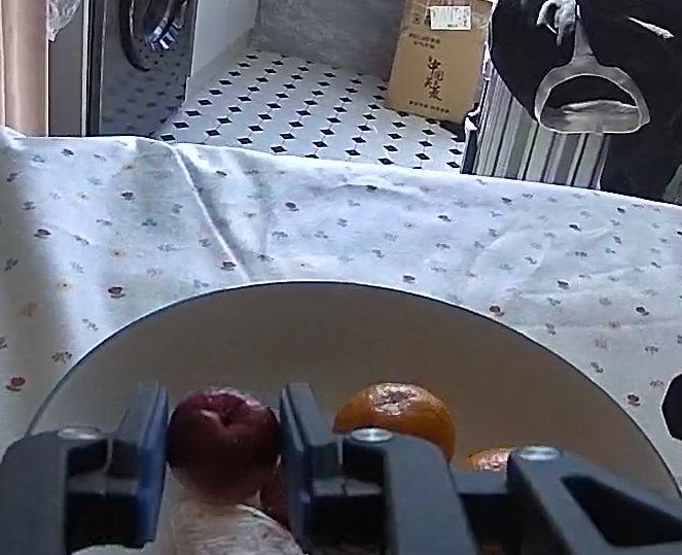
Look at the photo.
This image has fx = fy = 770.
closer one? the surface at (501, 443) / the surface at (78, 14)
=> surface at (501, 443)
what depth is the surface at (298, 144) at
I need it in feet. Digits only.
=> 7.0
If I'm looking through this camera, how far away is the surface at (416, 28) in feet? Digits only.
=> 7.6
